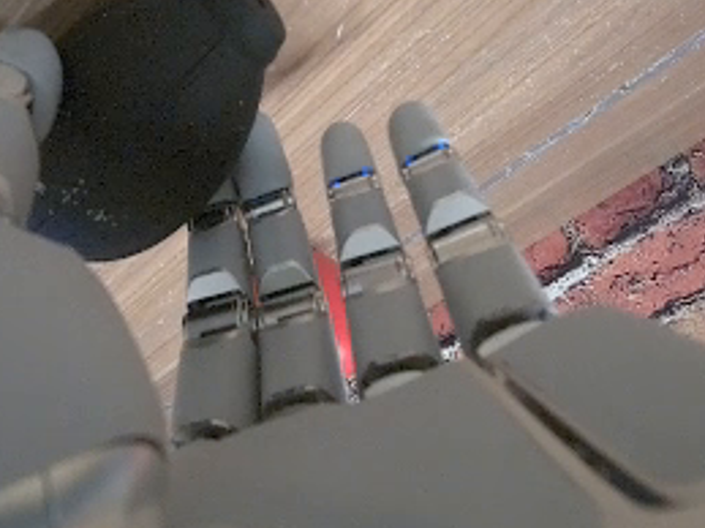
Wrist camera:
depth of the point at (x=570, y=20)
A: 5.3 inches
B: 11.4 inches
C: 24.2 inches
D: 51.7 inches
B
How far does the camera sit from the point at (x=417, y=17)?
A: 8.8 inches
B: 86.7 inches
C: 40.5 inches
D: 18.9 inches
A
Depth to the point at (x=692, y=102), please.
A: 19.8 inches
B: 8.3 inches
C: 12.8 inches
A
